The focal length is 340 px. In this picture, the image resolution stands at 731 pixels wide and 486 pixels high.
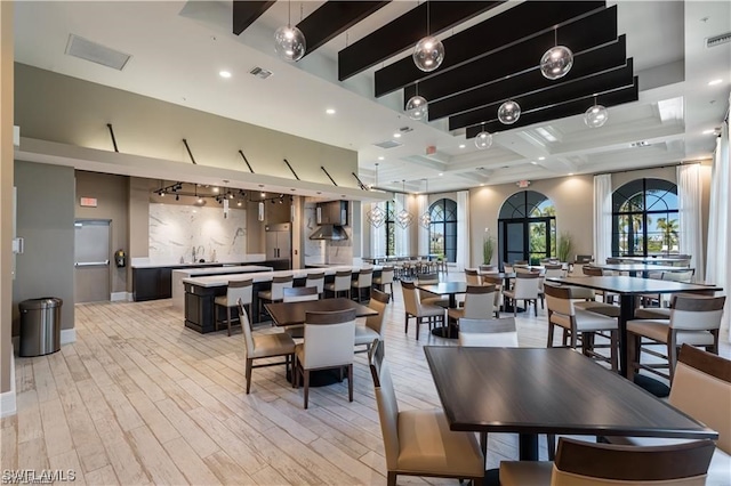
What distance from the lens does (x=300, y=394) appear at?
11.4 ft

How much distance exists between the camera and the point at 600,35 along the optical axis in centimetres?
365

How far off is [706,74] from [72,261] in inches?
372

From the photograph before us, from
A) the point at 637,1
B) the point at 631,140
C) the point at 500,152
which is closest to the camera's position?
the point at 637,1

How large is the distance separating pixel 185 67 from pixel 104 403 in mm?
4055

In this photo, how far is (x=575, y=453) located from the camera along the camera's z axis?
3.51ft

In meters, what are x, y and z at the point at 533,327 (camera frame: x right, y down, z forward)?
(2.94, 1.49, 6.00)

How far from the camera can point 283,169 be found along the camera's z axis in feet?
25.1

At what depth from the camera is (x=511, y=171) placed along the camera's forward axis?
12.6 meters

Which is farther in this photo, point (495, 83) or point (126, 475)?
point (495, 83)

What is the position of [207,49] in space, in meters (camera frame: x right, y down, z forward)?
(-1.86, -2.28, 4.04)

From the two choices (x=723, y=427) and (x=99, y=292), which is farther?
(x=99, y=292)

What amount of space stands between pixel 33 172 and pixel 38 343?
2.38 metres

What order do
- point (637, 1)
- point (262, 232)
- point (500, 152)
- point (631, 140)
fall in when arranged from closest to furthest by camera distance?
point (637, 1), point (631, 140), point (500, 152), point (262, 232)

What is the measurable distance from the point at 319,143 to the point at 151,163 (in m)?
3.87

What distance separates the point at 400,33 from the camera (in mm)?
3879

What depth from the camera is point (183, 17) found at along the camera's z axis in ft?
11.4

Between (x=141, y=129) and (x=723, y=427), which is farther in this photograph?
(x=141, y=129)

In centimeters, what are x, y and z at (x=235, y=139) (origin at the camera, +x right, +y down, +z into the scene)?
(-260, -208, 690)

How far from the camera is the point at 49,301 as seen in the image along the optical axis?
4.64m

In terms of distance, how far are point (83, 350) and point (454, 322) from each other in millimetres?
5417

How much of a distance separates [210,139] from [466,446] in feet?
21.8

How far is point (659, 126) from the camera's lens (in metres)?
7.63
